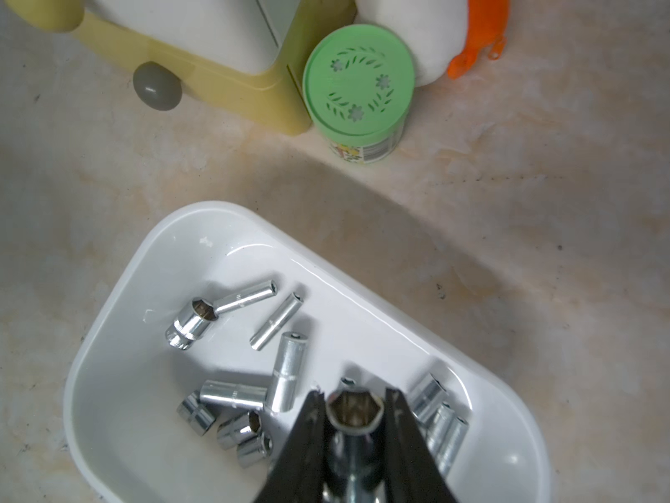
Q1. what depth is the green-lidded jar at pixel (x=360, y=82) at
Tell me briefly.
A1. Looking through the camera, the green-lidded jar at pixel (x=360, y=82) is about 160 millimeters away.

Q2. How far does the camera sit from point (x=381, y=344)? Tell me briefly.
A2. Measured from the camera, point (x=381, y=344) is 201 millimeters away.

Q3. In this picture, how far from the camera is point (x=141, y=154)? Tell me briefly.
A3. From where the picture was taken, point (x=141, y=154) is about 236 millimeters away.

Q4. Point (x=558, y=277) or point (x=240, y=26): which one is nearer the camera? Tell me briefly.
A4. Point (x=558, y=277) and point (x=240, y=26) differ in depth, and the closer of them is point (x=240, y=26).

Q5. Camera distance of point (x=624, y=156)? Tell me briefly.
A5. The estimated depth of point (x=624, y=156) from the camera is 192 millimeters.

Q6. What's the camera depth reading for point (x=401, y=340)? Tell me briefly.
A6. Point (x=401, y=340) lies at roughly 199 millimeters from the camera.

